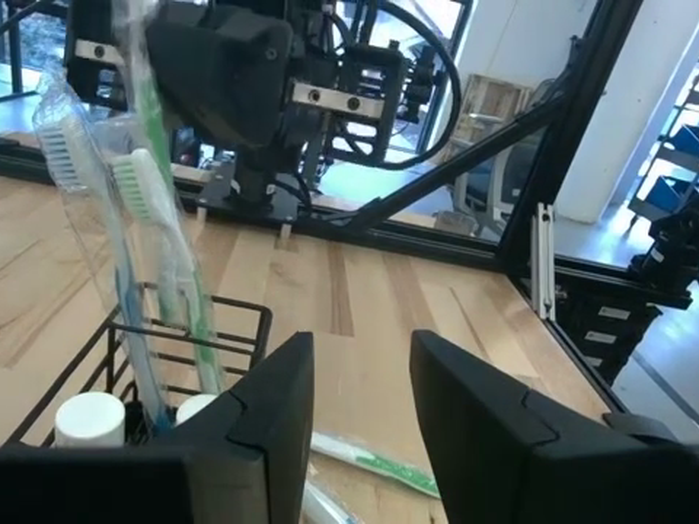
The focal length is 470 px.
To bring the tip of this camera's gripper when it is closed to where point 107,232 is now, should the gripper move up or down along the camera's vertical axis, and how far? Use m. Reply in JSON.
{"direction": "up", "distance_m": 0.033}

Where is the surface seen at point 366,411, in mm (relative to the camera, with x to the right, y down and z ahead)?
(12, 109, 345)

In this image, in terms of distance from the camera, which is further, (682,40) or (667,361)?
(682,40)

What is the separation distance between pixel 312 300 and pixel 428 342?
375 millimetres

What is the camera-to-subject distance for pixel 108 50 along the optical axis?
0.804ft

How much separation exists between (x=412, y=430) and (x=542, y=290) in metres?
0.31

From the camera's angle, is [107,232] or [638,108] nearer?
[107,232]

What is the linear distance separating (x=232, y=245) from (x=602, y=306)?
51.2 cm

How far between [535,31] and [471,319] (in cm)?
394.9

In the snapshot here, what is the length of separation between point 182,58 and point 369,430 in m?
0.26

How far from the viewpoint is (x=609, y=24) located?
526mm

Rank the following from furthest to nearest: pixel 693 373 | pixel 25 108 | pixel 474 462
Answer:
pixel 25 108
pixel 693 373
pixel 474 462

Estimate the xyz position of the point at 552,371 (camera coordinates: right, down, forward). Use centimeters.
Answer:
(19.3, 10.5, 45.8)

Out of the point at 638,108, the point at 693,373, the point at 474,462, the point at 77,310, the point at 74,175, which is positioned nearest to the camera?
the point at 474,462

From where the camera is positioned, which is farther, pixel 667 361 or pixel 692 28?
pixel 692 28

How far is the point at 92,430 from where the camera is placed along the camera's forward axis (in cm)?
15.3

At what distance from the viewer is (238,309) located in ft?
1.38

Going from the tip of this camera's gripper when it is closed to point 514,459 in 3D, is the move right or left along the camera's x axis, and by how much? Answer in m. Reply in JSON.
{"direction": "right", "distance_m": 0.017}

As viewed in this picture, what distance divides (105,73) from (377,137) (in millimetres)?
153

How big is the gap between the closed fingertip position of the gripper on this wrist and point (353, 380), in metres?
0.27

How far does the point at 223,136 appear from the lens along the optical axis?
21.9 cm

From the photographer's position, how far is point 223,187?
0.61 meters

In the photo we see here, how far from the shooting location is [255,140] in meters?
0.23

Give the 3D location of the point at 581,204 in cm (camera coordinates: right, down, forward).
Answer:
(194.9, -48.4, 406.4)

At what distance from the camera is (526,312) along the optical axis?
563mm

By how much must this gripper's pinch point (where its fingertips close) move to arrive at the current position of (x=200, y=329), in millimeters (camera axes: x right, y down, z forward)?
(-72, 10, 100)

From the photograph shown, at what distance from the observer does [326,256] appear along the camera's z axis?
57.0 centimetres
